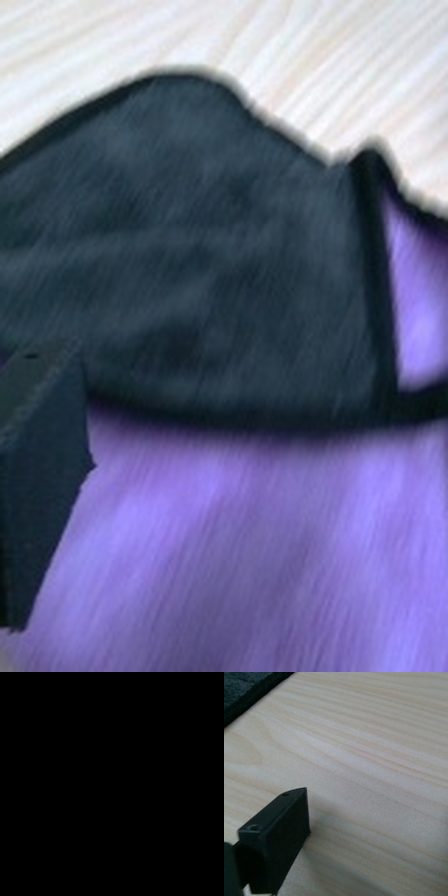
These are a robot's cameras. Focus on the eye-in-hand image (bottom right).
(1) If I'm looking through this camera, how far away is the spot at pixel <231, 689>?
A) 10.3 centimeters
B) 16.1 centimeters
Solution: B
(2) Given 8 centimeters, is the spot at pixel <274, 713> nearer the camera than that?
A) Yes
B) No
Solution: B
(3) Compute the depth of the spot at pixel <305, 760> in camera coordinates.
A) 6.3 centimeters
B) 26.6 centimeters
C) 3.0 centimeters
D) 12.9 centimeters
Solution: D
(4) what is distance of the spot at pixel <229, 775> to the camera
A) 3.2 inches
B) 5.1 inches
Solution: B
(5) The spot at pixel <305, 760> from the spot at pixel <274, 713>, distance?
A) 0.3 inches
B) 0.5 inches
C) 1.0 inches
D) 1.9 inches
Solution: D
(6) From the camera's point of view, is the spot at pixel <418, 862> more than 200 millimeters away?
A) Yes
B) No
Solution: B
